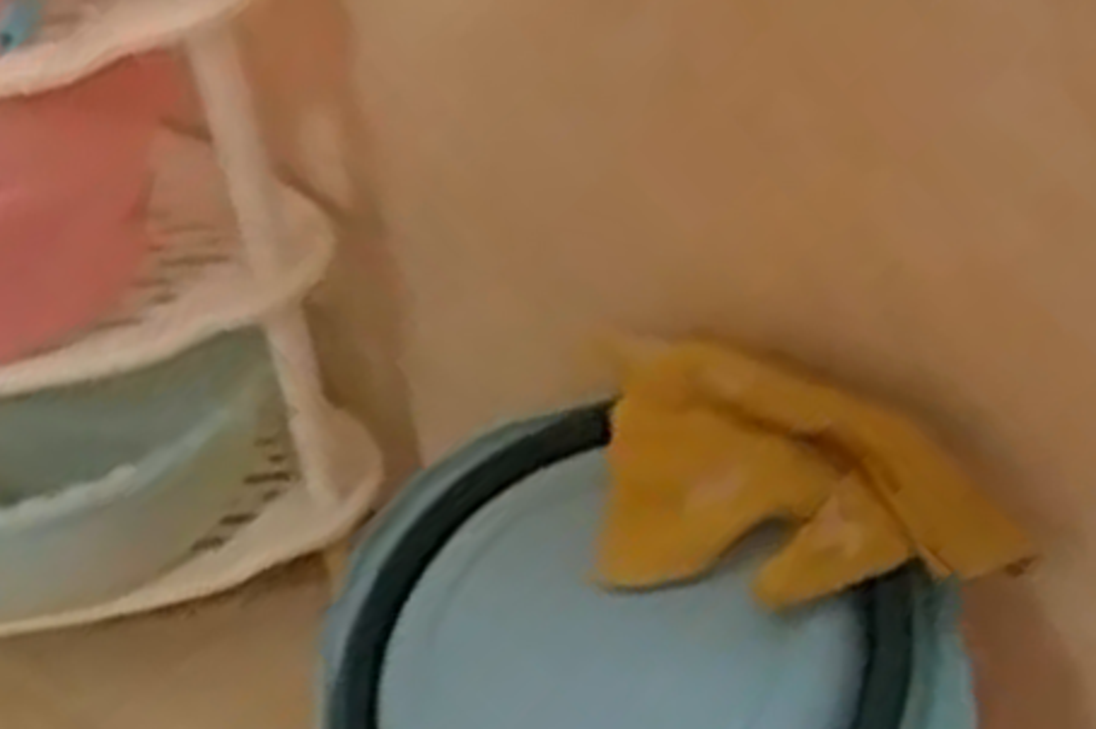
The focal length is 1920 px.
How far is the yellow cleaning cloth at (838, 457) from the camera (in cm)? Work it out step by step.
Opposite edges: (605, 498), (1030, 551)
Physical span ≈ 23.3 cm
Span in the image = √((1030 − 605)² + (551 − 498)²) = 428 px
Depth = focal length × physical span ÷ span in the image = 1920 × 23.3 ÷ 428 = 104.5 cm
